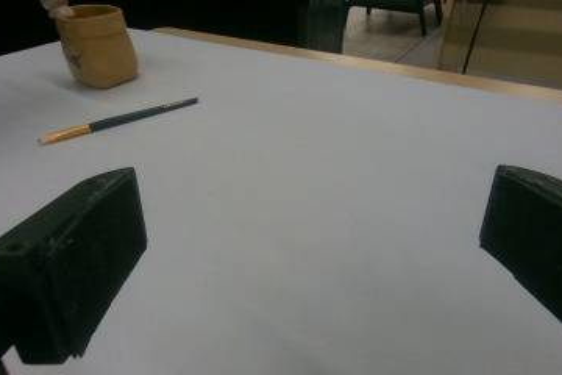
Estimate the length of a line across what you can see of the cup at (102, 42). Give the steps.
True size ≈ 7.5 cm
Endpoints: (64, 55), (126, 35)
Apparent size = √((126 - 64)² + (55 - 35)²) = 65 px
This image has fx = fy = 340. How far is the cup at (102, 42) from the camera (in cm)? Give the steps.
Depth = focal length · true size / apparent size = 340 · 7.5 / 65 = 39.2 cm
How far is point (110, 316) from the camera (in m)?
0.169
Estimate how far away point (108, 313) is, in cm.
17.0
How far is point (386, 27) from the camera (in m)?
3.392
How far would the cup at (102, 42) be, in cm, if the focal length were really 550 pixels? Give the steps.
Depth = focal length · true size / apparent size = 550 · 7.5 / 65 = 63.5 cm
